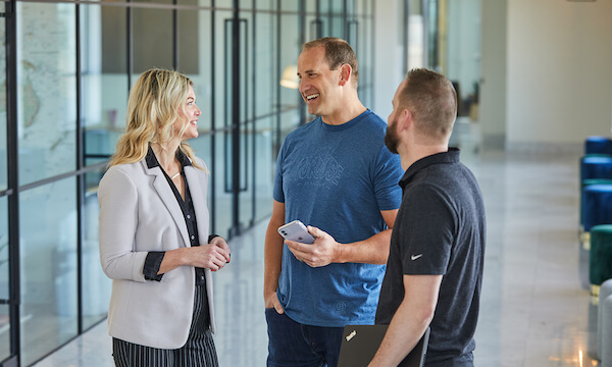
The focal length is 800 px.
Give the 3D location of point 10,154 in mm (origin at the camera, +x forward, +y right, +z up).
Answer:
(4617, -1695, 167)

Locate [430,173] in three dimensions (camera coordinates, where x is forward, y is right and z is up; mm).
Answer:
(2031, 316, 24)

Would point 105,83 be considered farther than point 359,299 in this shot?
Yes

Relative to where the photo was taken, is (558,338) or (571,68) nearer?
(558,338)

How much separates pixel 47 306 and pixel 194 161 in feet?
9.39

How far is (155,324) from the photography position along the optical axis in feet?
8.60

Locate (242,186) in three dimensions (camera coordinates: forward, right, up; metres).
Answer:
(9.41, -0.75, -0.03)

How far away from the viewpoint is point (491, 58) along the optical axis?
19.5 m

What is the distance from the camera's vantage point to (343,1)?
1560 cm

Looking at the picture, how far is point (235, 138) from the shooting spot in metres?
9.10

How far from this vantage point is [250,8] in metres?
9.48

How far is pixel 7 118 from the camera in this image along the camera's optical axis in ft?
15.1

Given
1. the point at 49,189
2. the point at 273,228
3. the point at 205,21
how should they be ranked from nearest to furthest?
the point at 273,228, the point at 49,189, the point at 205,21

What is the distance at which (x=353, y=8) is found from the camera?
16.3m

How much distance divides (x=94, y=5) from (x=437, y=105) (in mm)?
4213

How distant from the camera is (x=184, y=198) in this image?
2.74 meters

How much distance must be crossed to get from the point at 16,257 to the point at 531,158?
13.5 metres

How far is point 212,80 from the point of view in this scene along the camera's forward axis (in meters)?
8.60

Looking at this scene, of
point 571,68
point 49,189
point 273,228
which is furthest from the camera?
point 571,68

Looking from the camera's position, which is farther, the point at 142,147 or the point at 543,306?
the point at 543,306

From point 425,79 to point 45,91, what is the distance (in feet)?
11.7

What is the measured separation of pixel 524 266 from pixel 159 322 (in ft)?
18.8

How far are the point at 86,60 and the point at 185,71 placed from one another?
2347mm
